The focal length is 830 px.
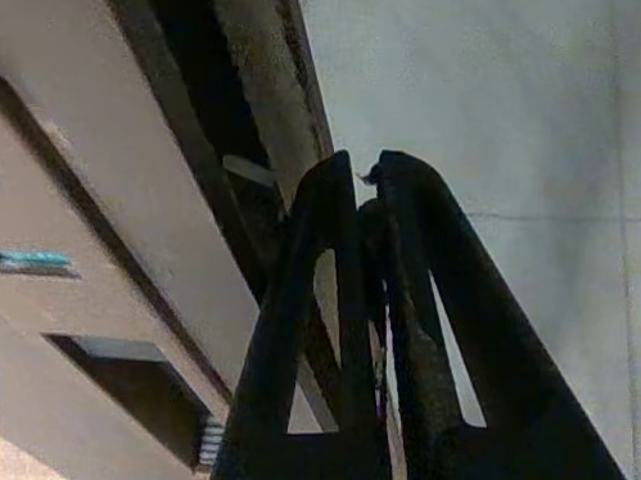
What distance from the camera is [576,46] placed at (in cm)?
157.9

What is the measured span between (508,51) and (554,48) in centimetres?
8.7

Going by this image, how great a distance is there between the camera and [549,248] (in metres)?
1.405

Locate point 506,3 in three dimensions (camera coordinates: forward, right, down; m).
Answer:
(1.650, 0.374, -0.478)

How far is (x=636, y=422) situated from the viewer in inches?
49.49

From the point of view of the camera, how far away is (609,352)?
51.57 inches

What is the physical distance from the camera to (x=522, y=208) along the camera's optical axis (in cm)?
145.0

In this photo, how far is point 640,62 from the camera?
5.049 feet

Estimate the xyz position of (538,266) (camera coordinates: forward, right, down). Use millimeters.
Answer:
(1393, 364, 42)

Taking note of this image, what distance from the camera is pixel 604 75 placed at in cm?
154.0

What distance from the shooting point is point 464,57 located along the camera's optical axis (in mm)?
1616

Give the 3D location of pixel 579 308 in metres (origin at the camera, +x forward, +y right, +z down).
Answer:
(1.349, 0.419, 0.110)

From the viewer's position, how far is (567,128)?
1506mm
